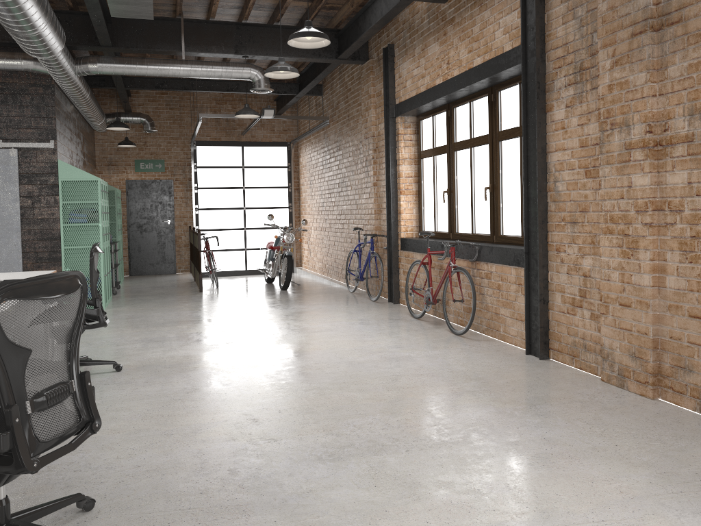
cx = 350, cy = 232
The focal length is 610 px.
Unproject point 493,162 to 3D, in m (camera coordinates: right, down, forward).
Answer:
(1.51, -0.73, 6.40)

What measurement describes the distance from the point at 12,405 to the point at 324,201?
33.4ft

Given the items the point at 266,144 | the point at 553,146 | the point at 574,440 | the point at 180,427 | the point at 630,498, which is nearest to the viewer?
the point at 630,498

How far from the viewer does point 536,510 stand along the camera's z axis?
8.44 ft

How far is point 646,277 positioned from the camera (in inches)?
157

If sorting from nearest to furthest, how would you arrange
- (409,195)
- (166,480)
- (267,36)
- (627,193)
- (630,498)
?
(630,498) → (166,480) → (627,193) → (409,195) → (267,36)

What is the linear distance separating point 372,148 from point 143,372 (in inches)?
204

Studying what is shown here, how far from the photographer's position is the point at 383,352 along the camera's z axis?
5.53 m

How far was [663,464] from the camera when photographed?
300 centimetres

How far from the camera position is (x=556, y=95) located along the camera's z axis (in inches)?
194

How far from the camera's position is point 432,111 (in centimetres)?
775

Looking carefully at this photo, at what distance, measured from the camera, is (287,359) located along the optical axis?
17.6ft

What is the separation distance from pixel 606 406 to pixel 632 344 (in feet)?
1.69

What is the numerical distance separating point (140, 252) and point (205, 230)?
148 cm

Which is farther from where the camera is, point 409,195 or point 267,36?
point 267,36

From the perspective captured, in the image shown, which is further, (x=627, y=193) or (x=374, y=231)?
(x=374, y=231)

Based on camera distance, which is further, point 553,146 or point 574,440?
point 553,146

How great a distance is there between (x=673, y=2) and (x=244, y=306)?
637cm

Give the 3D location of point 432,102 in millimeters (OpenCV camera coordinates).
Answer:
(981, -1544, 7213)

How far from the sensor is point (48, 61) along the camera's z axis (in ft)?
22.6

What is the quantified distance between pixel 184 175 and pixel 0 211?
573 cm

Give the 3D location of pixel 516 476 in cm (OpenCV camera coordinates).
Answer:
(80, 117, 291)

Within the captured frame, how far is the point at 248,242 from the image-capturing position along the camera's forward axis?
14.1 meters
